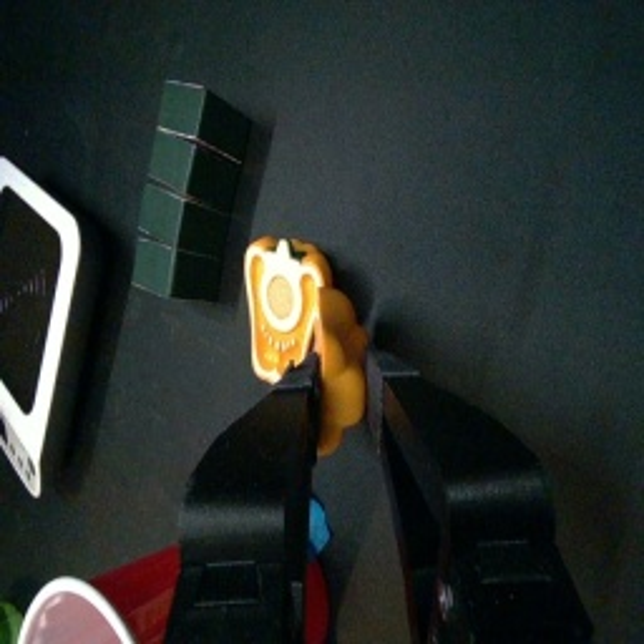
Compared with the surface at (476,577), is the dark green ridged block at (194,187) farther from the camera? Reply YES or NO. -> YES
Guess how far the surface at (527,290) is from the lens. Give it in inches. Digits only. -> 6.0
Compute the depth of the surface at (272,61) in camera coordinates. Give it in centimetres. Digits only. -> 22.9
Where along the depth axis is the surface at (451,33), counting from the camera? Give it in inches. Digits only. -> 6.8
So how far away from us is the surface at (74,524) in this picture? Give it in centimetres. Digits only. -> 33.3
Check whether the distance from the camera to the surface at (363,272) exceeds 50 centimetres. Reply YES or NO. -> NO
